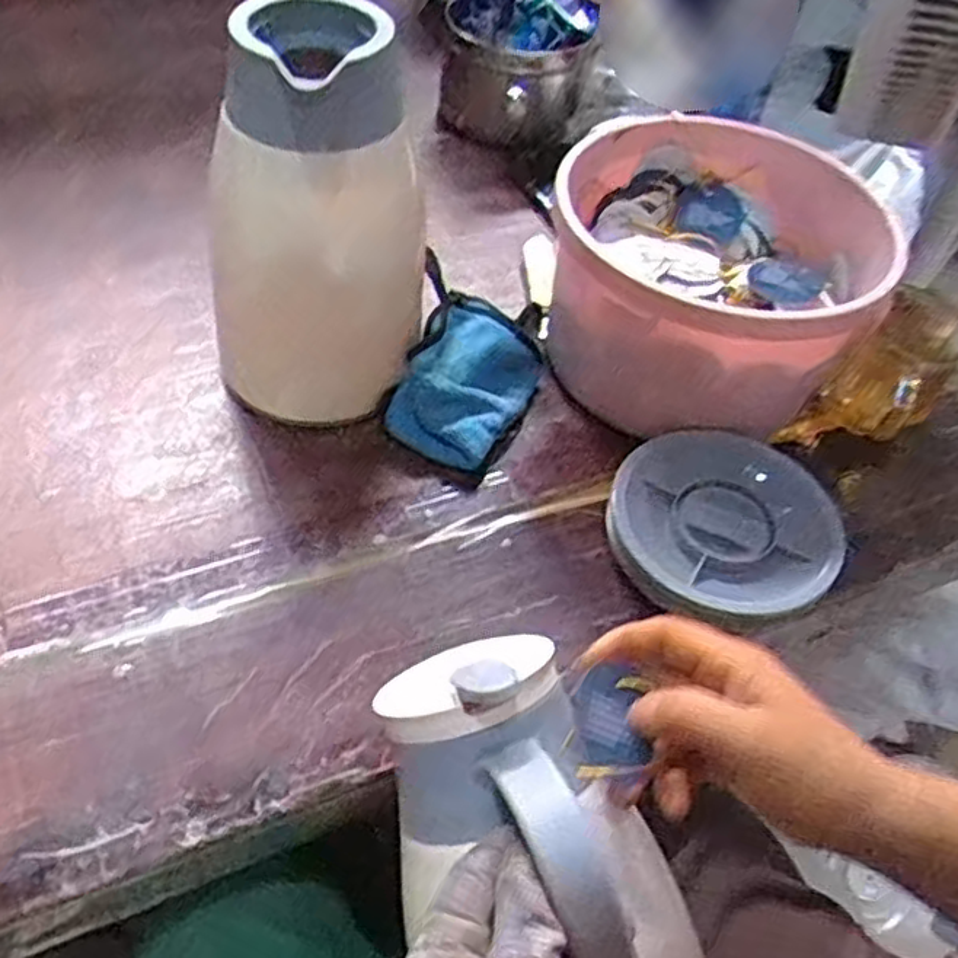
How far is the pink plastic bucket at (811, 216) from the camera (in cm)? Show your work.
Edge pixels: (554, 276), (902, 276)
Actual size ≈ 24.2 cm
Size in pixels = 902 − 554 = 348 px
Focal length ≈ 910 px
Depth = focal length × actual size / size in pixels = 910 × 24.2 / 348 = 63.3 cm
